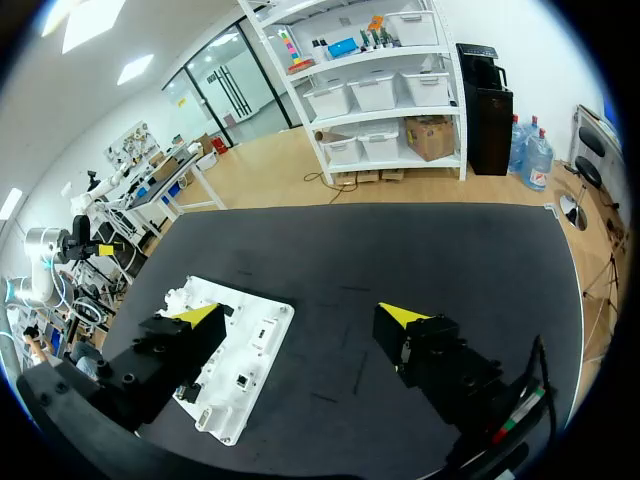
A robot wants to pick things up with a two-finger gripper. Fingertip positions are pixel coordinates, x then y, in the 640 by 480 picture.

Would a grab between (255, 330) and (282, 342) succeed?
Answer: Yes

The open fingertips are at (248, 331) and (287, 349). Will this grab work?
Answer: Yes

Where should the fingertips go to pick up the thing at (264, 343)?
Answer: [[259, 359], [276, 314]]

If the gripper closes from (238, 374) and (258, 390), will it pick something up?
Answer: Yes

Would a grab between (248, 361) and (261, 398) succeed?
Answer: No

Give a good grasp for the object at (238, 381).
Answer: [[247, 402], [248, 363]]

